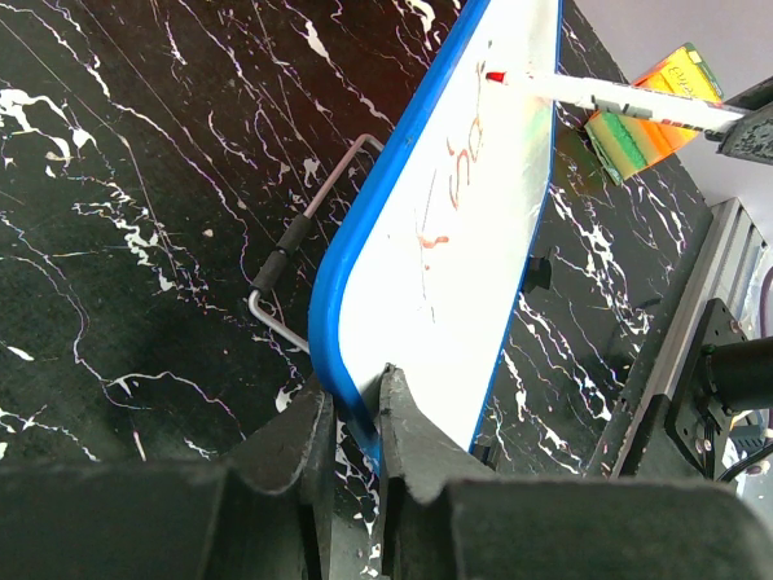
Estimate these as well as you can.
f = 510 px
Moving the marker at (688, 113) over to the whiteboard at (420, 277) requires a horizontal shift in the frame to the left.
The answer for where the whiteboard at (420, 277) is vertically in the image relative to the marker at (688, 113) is down.
